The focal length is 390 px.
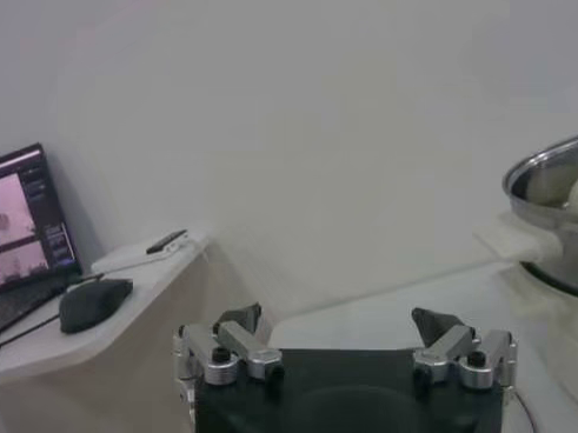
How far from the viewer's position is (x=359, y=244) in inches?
27.19

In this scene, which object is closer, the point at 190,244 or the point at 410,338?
the point at 410,338

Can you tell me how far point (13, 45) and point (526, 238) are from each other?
0.835 meters

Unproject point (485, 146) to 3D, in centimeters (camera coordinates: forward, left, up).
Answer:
(60.7, -32.2, 11.4)

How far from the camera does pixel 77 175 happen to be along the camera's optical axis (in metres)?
0.749

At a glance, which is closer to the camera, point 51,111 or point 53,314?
point 53,314

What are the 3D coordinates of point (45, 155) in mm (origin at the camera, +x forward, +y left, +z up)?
(735, 438, 109)

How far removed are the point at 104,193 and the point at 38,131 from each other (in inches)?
6.19

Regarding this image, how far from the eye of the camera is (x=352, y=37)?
1.966 feet

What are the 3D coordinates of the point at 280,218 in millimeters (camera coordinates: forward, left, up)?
(703, 13, -3)

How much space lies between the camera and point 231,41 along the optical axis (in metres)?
0.635

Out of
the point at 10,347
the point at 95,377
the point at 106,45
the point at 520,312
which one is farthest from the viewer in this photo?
the point at 95,377

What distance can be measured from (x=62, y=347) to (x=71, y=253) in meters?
0.357

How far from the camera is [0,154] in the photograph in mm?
765

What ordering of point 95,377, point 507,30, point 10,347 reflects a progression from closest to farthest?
point 10,347
point 507,30
point 95,377

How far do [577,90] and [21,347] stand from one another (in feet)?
2.746

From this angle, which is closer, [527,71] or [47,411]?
[527,71]

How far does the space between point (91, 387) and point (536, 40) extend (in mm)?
1094

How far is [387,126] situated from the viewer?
0.626 metres

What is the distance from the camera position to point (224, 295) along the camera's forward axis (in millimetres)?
767

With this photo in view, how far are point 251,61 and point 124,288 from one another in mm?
395

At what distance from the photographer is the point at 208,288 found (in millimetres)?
768

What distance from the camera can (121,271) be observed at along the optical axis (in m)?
0.663
